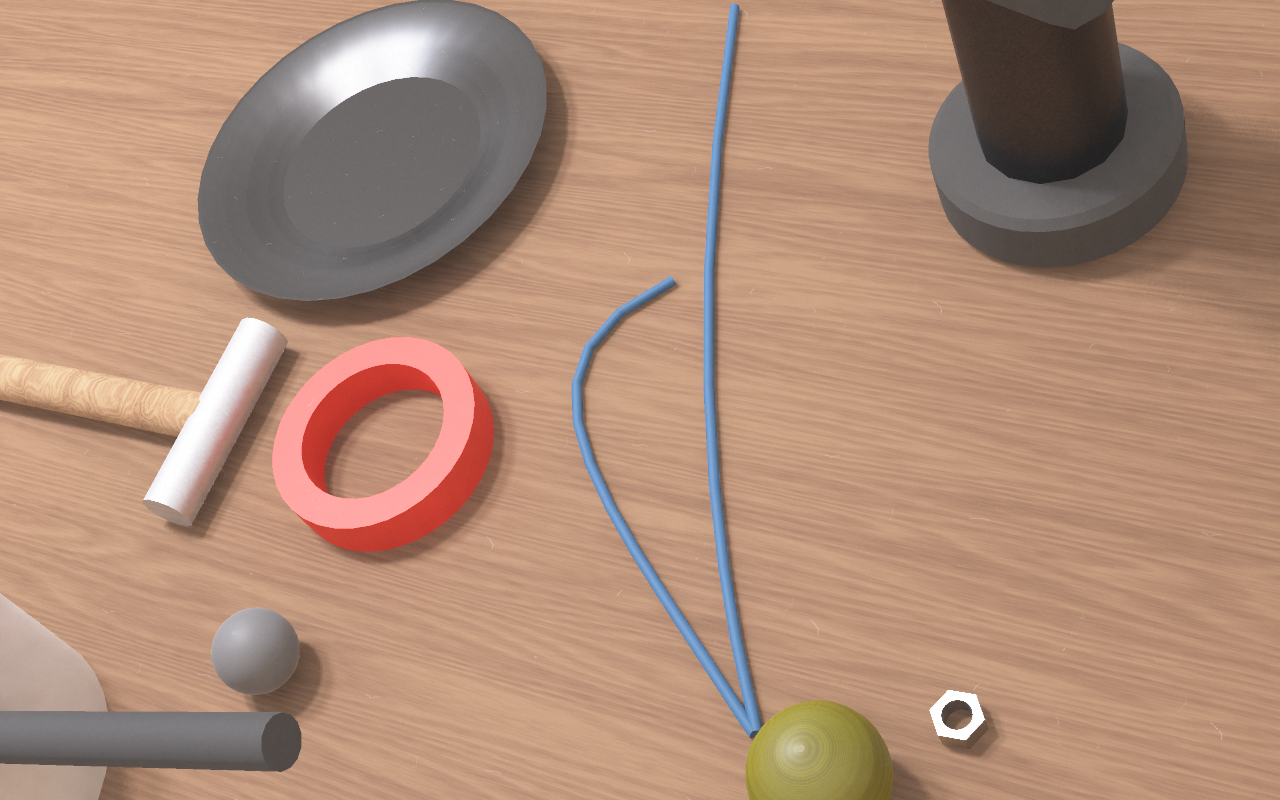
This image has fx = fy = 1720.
Need depth of the plate at pixel <372, 150> from the camera.
38.2 inches.
For this image, is the camera closer to point <1099, 748> or not, when compared with point <319, 126>?
Yes.
Find the distance between the ball at pixel <255, 651> and the camera.
30.4 inches.
What's the depth of point <51, 414> in this frame?
37.3 inches.
How far do you reckon the ball at pixel <255, 651> is from the plate at pixel <372, 150>?
12.7 inches.
Can you tell how far the nut at pixel <949, 707> is from the camera?
26.9 inches.
depth from camera for point <558, 145>
36.6 inches.
Does point <1119, 10> lie beyond 60 inches of the camera?
No.
